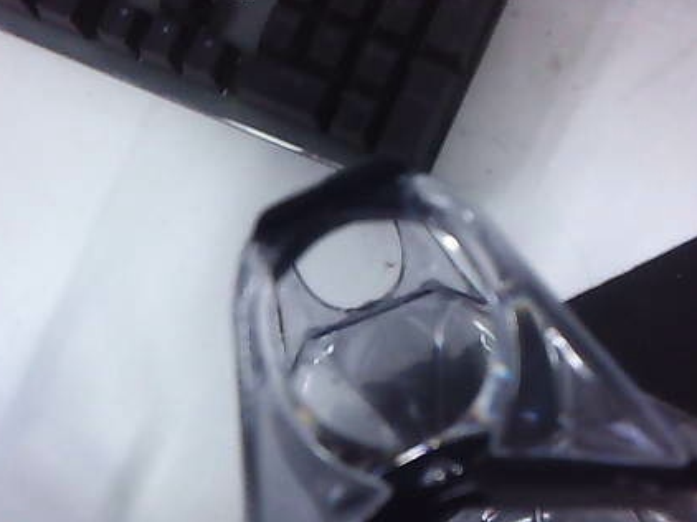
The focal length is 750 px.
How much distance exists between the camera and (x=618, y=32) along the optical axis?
0.312 meters

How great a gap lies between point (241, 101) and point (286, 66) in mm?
24

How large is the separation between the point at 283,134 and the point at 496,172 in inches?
3.45

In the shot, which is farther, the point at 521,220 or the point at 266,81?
the point at 521,220

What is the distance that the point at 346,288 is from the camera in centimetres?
30.6

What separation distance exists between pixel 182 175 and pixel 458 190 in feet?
0.382

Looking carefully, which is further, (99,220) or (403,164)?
(99,220)

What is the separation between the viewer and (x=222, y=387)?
0.305 m

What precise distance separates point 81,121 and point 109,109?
0.54 inches

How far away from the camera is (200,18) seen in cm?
28.8

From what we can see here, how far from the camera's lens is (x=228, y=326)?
30.9cm

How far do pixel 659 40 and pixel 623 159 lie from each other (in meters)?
0.050

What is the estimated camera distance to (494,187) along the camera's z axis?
1.009 feet

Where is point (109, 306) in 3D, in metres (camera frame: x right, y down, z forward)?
(-0.102, 0.019, 0.314)

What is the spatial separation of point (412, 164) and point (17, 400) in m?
0.193

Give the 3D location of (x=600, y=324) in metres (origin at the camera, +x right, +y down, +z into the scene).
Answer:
(0.096, 0.025, 0.294)

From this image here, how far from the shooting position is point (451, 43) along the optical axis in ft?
0.873

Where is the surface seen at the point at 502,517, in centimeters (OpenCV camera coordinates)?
(3.9, 6.4, 19.0)

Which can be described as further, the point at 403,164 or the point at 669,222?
the point at 669,222

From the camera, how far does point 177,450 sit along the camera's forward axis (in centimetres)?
30.3

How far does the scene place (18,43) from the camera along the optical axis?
1.098 feet
